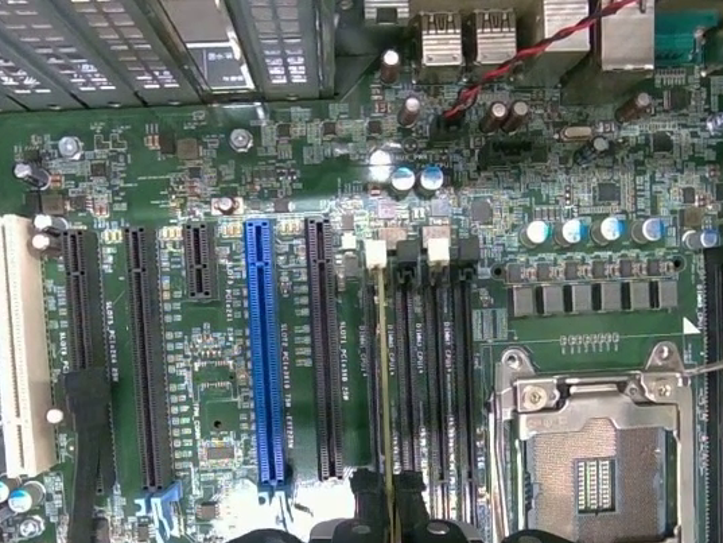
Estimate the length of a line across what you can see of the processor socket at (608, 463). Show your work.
True size ≈ 7.4 cm
Edges: (497, 467), (694, 461)
Apparent size = sqrt((694 - 497)^2 + (467 - 461)^2) = 197 px
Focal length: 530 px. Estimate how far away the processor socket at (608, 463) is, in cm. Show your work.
Distance = focal length * true size / apparent size = 530 * 7.4 / 197 = 19.9 cm
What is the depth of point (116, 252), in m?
0.18
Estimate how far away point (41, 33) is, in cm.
13.4
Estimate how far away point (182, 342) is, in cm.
18.7
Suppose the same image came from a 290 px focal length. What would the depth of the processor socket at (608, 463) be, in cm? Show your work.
Distance = focal length * true size / apparent size = 290 * 7.4 / 197 = 10.9 cm
